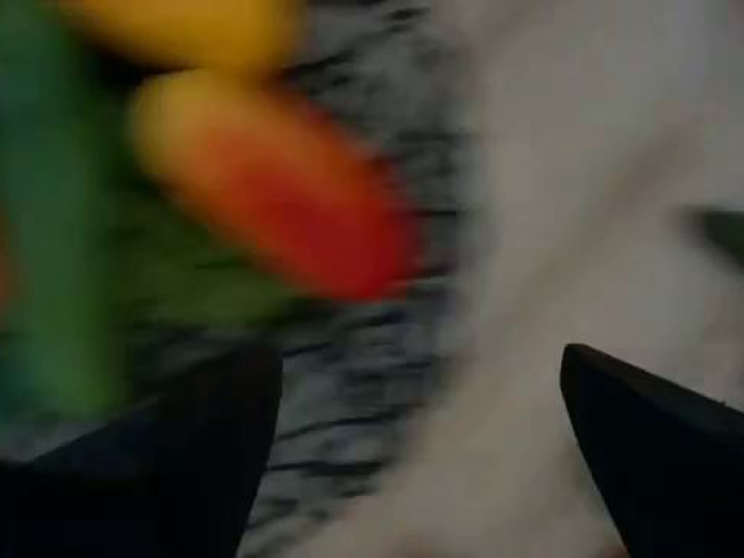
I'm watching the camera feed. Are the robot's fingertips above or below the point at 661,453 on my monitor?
In the image, the robot's fingertips are above the point at 661,453.
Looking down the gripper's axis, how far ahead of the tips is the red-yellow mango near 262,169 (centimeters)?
Approx. 8.3 centimeters.
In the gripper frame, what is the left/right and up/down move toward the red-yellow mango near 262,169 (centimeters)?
Go 5.3 centimeters to the left and 3.3 centimeters up.
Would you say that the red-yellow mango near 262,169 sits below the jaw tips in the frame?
No.
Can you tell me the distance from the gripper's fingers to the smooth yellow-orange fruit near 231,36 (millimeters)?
Distance is 155 millimeters.
